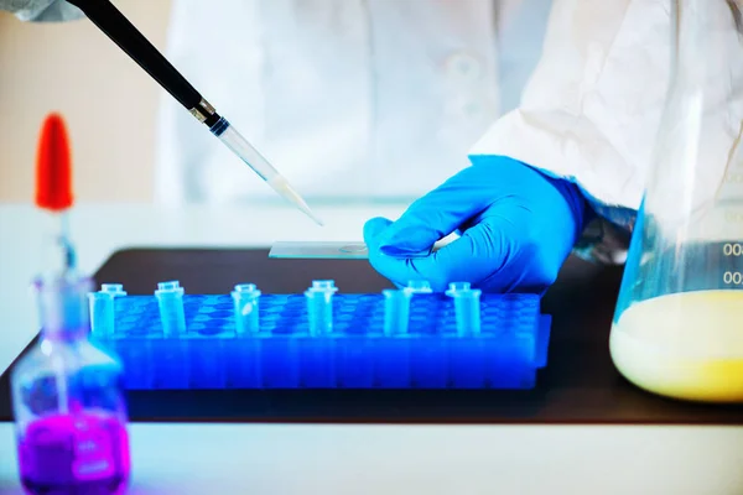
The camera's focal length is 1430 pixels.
How far does the camera sit from the plastic test tube at pixel column 171, row 308?
A. 35.6 centimetres B. 65.5 centimetres C. 120.3 centimetres
-> B
How far apart are the plastic test tube at pixel column 171, row 308 and the clear plastic pipette tip at pixel column 260, row 166 in real space, point to point?
A. 32.8 centimetres B. 17.6 centimetres C. 9.4 centimetres
-> B
Tell me if the blue nitrile glove at pixel column 488, row 228 is beyond 42 centimetres from the camera.
A. No B. Yes
-> B
Could you estimate how much farther the clear plastic pipette tip at pixel column 260, row 166 is from the camera than the blue test tube rack at pixel column 323, row 339?
A. 10.2 centimetres B. 17.6 centimetres C. 5.9 centimetres
-> B
What distance separates the point at column 687, row 171 from the camera?
A. 96.7 centimetres B. 147.3 centimetres C. 63.5 centimetres D. 224.4 centimetres
-> C
what is distance of the point at column 440, row 17 to the camera
A. 149.4 centimetres B. 105.3 centimetres C. 211.9 centimetres
-> B
Range to the point at column 703, row 60?
A. 63.1 centimetres B. 131.4 centimetres
-> A
